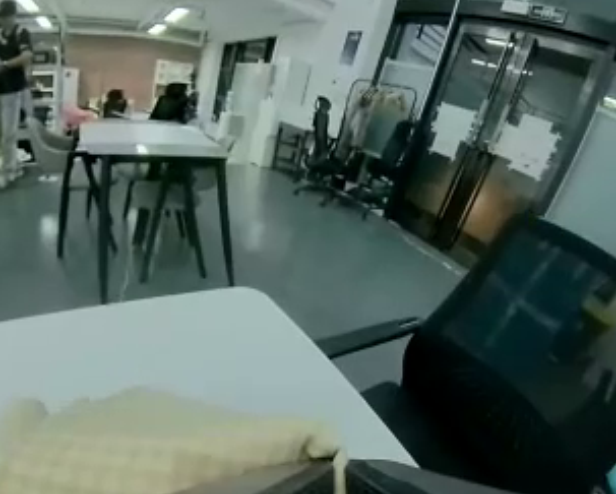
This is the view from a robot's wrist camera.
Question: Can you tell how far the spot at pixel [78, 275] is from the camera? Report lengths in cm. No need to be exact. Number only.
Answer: 155

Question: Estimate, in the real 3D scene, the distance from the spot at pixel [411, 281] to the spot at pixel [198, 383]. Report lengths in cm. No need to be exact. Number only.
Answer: 235

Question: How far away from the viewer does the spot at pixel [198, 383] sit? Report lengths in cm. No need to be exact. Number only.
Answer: 30

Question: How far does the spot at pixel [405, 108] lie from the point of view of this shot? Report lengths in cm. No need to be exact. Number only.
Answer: 330

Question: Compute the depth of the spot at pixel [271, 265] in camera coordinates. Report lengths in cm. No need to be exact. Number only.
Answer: 217

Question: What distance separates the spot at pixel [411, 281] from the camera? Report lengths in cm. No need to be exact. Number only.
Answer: 243

